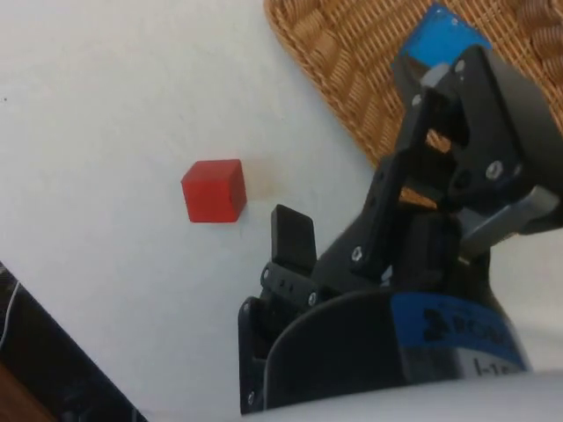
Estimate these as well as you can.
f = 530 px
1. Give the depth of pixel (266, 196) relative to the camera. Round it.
0.57m
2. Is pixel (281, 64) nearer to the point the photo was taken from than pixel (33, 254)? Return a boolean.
true
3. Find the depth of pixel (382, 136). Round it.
0.47m
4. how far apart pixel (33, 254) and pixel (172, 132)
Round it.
0.26m
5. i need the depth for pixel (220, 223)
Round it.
0.60m
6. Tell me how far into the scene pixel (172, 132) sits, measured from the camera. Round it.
0.55m
